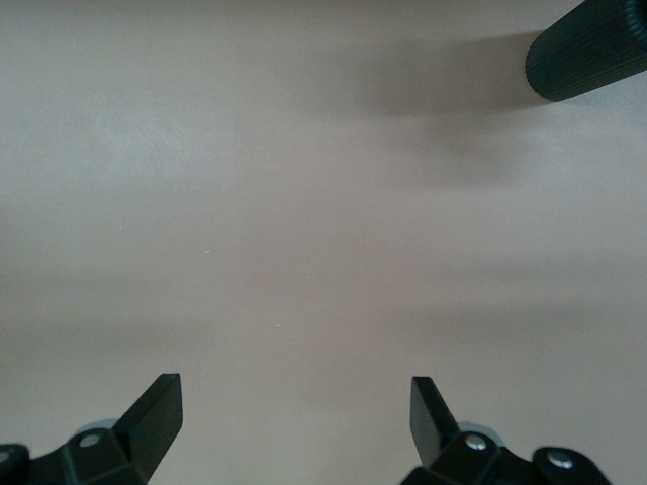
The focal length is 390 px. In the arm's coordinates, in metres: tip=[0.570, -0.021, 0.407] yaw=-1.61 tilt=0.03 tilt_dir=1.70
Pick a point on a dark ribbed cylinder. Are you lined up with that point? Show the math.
Dark ribbed cylinder: pixel (596, 47)
Spot straight below the gripper: (324, 251)
Offset right in the picture ≈ 0.275 m
Offset up in the picture ≈ 0.224 m
Picture right, in the arm's axes = (cos(yaw), sin(yaw)) = (cos(-1.61), sin(-1.61)) = (-0.039, -0.999)
Picture up, in the arm's axes = (-sin(yaw), cos(yaw)) = (0.999, -0.039)
Move = offset right × picture right + offset up × picture up = 0.275 × (-0.039, -0.999) + 0.224 × (0.999, -0.039) = (0.213, -0.283) m
New position = tip + move = (0.570, -0.021) + (0.213, -0.283) = (0.783, -0.304) m
Distance to move = √(0.213² + (-0.283)²) = 0.354 m
Lined up (within 0.02 m)? 0.354 ≥ 0.02, so no
